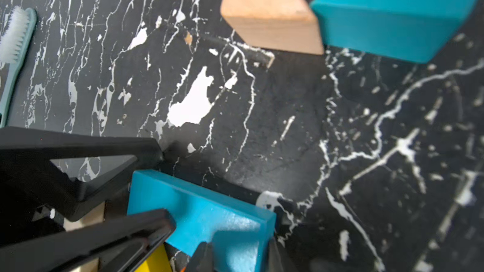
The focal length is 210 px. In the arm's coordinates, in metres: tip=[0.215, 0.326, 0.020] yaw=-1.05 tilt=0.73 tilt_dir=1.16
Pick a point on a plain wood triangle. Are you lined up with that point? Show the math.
Plain wood triangle: at (264, 7)
Going straight down, the gripper lands at: (242, 252)
Error right in the image ≈ 0.019 m
Error up in the image ≈ 0.093 m
Image right, in the arm's axes = (cos(yaw), sin(yaw)) = (cos(-1.05), sin(-1.05)) = (0.498, -0.867)
Image up, in the arm's axes = (-sin(yaw), cos(yaw)) = (0.867, 0.498)
Move = error right × image right + error up × image up = 0.019 × (0.498, -0.867) + 0.093 × (0.867, 0.498) = (0.090, 0.030) m
Target = tip + move = (0.215, 0.326) + (0.090, 0.030) = (0.305, 0.356) m
Length of the move = √(0.090² + 0.030²) = 0.095 m
Lined up (within 0.02 m)? 0.095 ≥ 0.02, so no
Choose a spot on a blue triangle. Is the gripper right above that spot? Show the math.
Blue triangle: at (393, 11)
Going straight down, the gripper lands at: (242, 252)
Error right in the image ≈ 0.057 m
Error up in the image ≈ 0.080 m
Image right, in the arm's axes = (cos(yaw), sin(yaw)) = (cos(-1.05), sin(-1.05)) = (0.498, -0.867)
Image up, in the arm's axes = (-sin(yaw), cos(yaw)) = (0.867, 0.498)
Move = error right × image right + error up × image up = 0.057 × (0.498, -0.867) + 0.080 × (0.867, 0.498) = (0.098, -0.010) m
Target = tip + move = (0.215, 0.326) + (0.098, -0.010) = (0.313, 0.316) m
Length of the move = √(0.098² + (-0.010)²) = 0.099 m
Lined up (within 0.02 m)? 0.099 ≥ 0.02, so no
